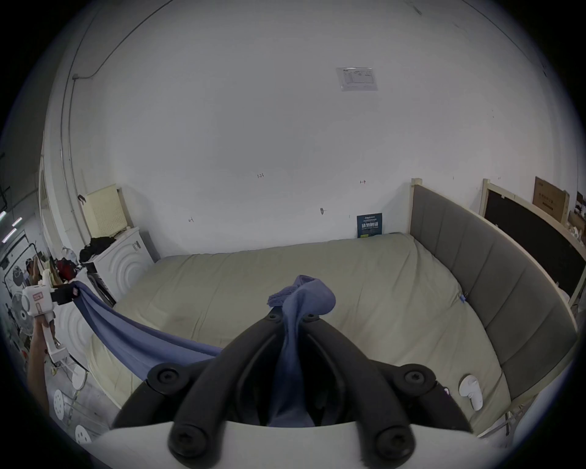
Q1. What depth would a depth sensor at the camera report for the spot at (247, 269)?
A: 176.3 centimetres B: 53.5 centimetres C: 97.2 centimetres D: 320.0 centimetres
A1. C

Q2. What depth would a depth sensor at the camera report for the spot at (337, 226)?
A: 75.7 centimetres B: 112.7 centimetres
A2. B

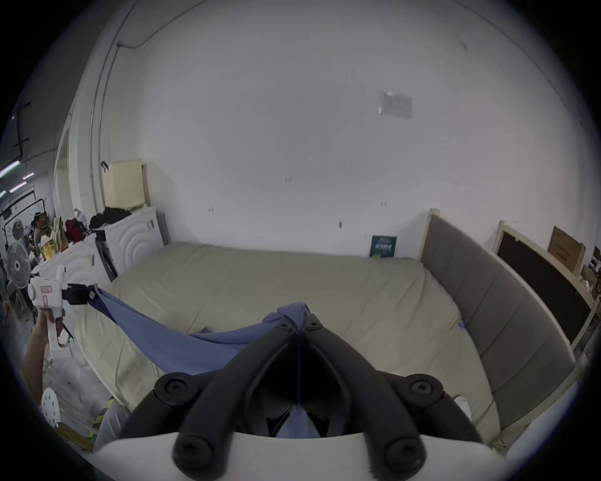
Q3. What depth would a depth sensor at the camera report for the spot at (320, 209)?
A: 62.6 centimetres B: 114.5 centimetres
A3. B

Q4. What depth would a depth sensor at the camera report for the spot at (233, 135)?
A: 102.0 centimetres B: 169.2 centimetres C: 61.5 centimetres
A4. A

